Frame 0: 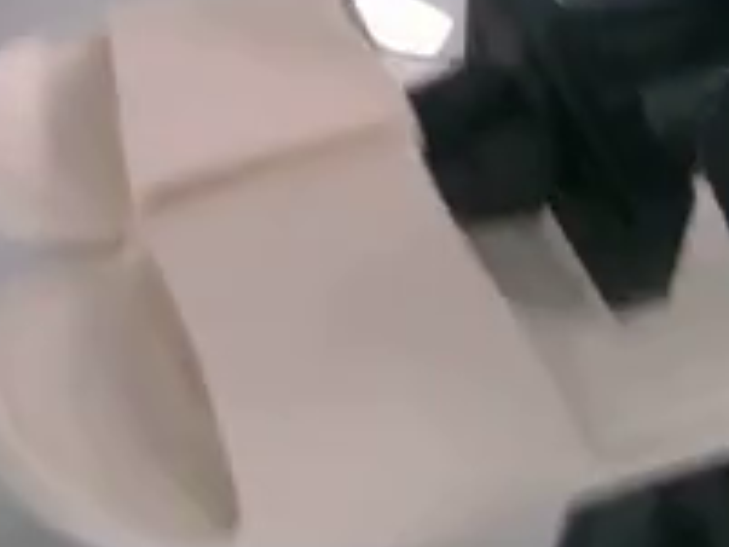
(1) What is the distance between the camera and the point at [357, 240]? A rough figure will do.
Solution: 12 in.
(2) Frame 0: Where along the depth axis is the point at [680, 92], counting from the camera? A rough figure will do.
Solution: 12 in.
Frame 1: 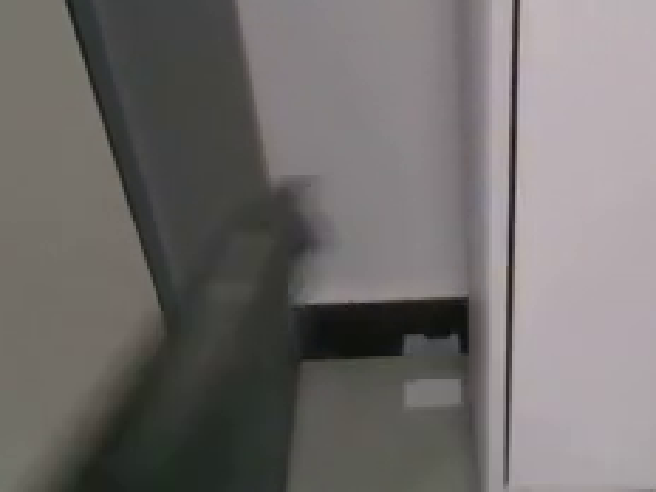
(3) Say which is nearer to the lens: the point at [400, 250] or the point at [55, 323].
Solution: The point at [55, 323].
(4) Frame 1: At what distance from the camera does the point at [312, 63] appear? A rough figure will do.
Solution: 22 in.
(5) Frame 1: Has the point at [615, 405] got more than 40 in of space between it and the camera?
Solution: No.
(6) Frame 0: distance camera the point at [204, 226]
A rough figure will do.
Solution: 12 in.
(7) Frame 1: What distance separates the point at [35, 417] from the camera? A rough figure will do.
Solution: 18 in.
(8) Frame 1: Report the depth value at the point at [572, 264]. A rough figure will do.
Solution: 15 in.
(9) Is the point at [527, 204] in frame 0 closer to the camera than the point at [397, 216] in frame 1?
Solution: Yes.
